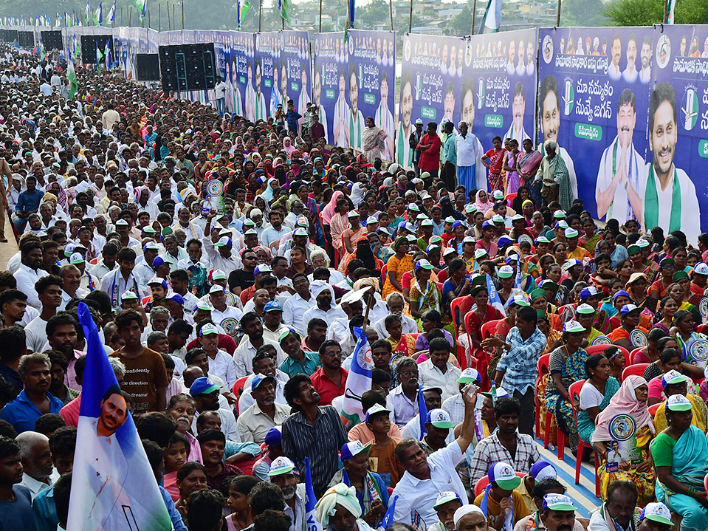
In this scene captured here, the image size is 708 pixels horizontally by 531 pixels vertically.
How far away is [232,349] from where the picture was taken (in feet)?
29.0

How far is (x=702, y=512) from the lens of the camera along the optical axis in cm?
600

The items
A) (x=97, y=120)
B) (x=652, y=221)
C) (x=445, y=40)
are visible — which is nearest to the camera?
(x=652, y=221)

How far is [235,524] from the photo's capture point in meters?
5.21

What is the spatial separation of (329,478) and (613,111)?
10782 mm

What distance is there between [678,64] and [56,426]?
35.9ft

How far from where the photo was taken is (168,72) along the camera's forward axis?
31.1m

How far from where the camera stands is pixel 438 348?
761cm

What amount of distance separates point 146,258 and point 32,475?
20.1ft

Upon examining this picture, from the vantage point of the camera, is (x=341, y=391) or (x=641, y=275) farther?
(x=641, y=275)

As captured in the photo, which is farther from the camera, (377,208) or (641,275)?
(377,208)

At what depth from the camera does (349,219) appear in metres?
13.3

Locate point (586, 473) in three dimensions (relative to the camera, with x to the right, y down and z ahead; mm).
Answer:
(1942, 1738, 8188)

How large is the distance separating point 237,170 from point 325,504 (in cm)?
1467

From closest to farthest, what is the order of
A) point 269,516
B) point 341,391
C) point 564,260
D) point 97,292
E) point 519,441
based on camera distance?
point 269,516, point 519,441, point 341,391, point 97,292, point 564,260

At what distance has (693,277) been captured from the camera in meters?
9.78

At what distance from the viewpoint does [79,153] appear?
2075cm

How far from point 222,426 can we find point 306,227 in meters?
7.11

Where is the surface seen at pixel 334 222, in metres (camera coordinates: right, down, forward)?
(-0.29, -0.63, 14.66)

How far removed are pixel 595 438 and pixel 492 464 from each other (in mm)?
1159

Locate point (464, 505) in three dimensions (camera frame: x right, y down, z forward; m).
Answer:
(0.61, 1.33, 5.44)

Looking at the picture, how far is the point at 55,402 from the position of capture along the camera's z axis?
646 cm

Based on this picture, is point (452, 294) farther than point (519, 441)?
Yes
